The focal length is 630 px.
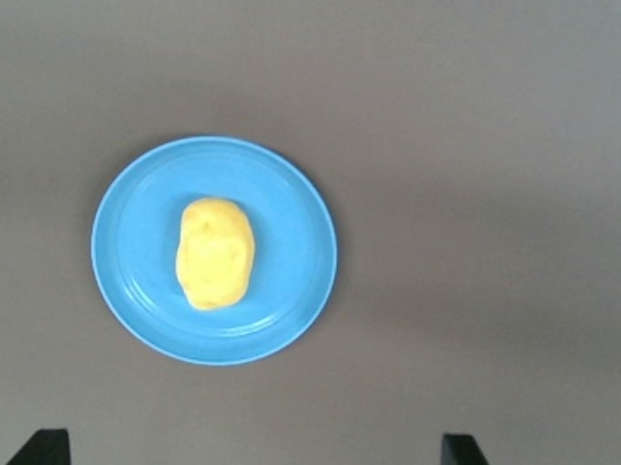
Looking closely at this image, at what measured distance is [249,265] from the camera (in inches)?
19.47

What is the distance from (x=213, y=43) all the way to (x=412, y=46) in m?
0.154

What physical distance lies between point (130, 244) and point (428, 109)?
10.53 inches

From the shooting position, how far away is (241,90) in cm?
49.5

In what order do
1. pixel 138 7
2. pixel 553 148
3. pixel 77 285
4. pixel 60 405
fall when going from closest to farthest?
1. pixel 138 7
2. pixel 553 148
3. pixel 77 285
4. pixel 60 405

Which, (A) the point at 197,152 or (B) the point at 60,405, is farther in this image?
(B) the point at 60,405

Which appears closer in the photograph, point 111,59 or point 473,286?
point 111,59

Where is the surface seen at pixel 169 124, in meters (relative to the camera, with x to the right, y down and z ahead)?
(-0.113, -0.087, 0.503)

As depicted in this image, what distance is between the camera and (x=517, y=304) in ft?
1.825

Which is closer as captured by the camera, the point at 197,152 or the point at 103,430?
the point at 197,152

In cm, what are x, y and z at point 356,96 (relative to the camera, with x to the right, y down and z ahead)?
(3.7, -10.8, 49.8)

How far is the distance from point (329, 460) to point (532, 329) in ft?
0.744

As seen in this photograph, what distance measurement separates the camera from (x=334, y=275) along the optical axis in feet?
1.726

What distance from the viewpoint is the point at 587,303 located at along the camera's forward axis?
557 mm

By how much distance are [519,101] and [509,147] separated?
3.7 centimetres

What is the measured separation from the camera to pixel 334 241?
0.518m

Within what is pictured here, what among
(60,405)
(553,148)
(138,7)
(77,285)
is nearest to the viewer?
(138,7)

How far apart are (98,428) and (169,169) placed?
0.867 ft

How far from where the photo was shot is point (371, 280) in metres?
0.547

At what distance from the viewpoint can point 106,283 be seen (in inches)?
20.72

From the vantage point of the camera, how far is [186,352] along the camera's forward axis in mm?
544

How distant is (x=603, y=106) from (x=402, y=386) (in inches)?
11.63

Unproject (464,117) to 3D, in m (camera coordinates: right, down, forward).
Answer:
(0.123, -0.092, 0.504)
